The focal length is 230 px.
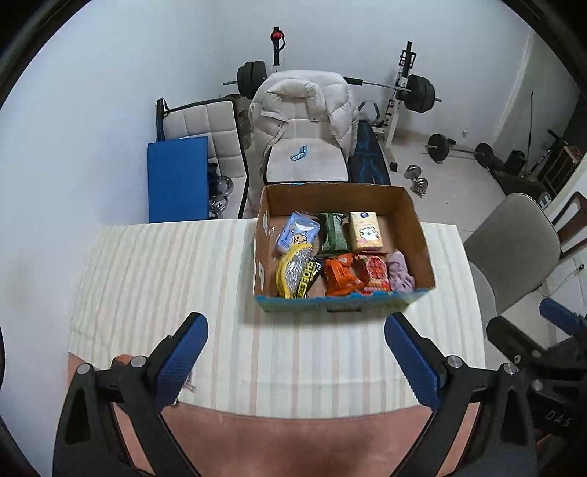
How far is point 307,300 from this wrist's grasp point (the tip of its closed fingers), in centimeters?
23.1

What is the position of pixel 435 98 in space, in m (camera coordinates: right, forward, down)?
(1.035, 1.142, -1.112)

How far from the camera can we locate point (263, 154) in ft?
4.06

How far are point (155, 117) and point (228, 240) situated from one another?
78.0 centimetres

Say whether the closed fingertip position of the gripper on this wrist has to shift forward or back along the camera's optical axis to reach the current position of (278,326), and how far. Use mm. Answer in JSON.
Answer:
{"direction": "forward", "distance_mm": 298}

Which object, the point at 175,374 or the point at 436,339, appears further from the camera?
the point at 436,339

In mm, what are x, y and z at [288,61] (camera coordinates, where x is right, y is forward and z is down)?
(-55, 1329, -1496)

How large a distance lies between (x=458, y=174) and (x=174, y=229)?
7.707 ft

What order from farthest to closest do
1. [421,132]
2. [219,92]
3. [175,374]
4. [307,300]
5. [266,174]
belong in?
[421,132]
[219,92]
[266,174]
[307,300]
[175,374]

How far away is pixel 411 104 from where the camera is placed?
4.193ft

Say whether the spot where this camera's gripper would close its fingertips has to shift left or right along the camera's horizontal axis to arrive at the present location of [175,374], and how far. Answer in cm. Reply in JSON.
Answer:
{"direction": "left", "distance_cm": 5.0}

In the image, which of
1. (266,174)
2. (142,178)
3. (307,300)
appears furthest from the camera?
(266,174)

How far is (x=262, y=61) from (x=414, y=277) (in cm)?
166.5

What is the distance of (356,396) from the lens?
352 mm

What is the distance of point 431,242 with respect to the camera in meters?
0.52

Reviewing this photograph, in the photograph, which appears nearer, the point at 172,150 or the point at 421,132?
the point at 172,150

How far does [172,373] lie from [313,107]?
4.152 ft

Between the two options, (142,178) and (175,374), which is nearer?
(175,374)

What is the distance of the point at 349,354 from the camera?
0.40m

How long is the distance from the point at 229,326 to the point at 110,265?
42.5 centimetres

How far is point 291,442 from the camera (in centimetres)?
30.6

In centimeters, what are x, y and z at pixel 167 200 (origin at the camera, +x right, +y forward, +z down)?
(-54.8, 84.0, -20.9)

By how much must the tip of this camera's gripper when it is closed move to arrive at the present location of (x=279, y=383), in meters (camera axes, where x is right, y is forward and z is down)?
(-0.029, 0.239, 0.220)

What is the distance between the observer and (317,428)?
322mm

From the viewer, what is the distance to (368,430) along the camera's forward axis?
313 millimetres

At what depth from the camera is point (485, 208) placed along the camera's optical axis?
4.883 ft

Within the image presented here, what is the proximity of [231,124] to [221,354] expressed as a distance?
0.88 m
